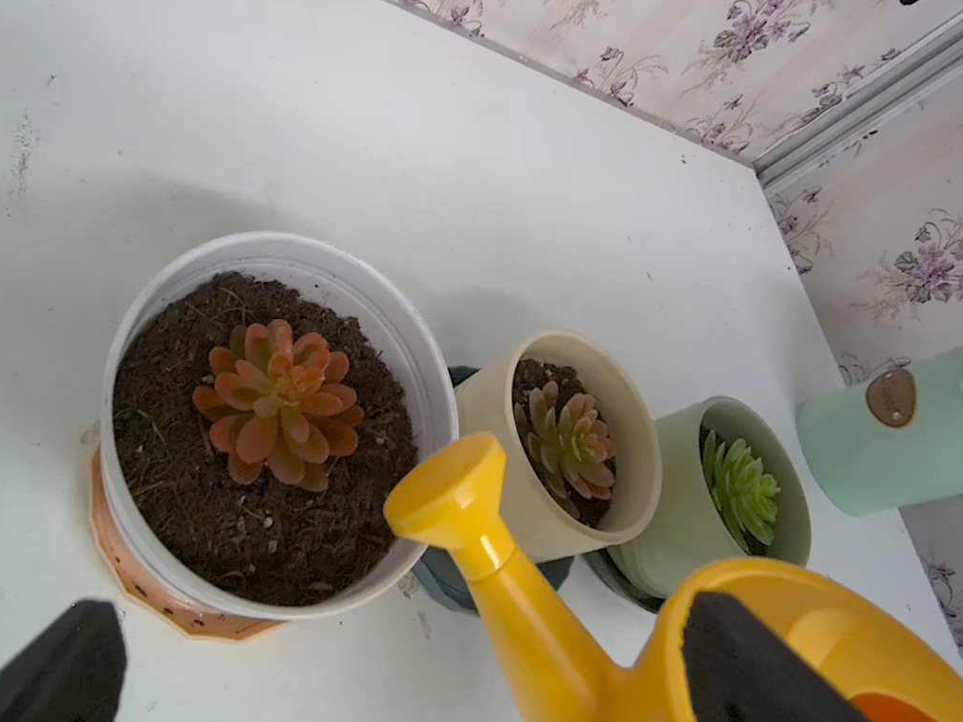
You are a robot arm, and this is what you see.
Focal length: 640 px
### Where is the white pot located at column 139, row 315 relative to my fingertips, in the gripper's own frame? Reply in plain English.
The TCP reaches the white pot located at column 139, row 315 after a tool-frame translation of 9.2 centimeters to the left, 2.5 centimeters down and 12.6 centimeters forward.

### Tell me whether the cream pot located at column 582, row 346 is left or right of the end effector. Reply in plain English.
Horizontally, the cream pot located at column 582, row 346 is offset from the gripper to the right.

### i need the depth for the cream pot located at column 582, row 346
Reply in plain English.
The cream pot located at column 582, row 346 lies at roughly 35.3 centimeters from the camera.

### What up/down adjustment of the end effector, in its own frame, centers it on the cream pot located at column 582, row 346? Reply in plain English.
The up/down move of the end effector in its own frame that lines it up with the cream pot located at column 582, row 346 is 10.9 centimeters down.

